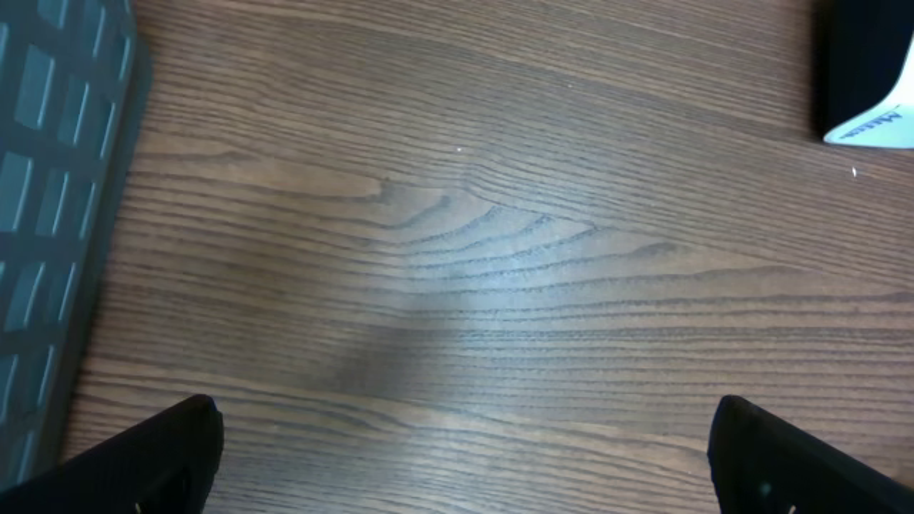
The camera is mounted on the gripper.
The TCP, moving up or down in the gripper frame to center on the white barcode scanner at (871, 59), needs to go 2.3 inches up.
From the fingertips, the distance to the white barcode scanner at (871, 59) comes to 13.3 inches.
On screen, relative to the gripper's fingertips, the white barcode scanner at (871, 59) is higher.
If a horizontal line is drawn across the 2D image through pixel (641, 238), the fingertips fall below it.
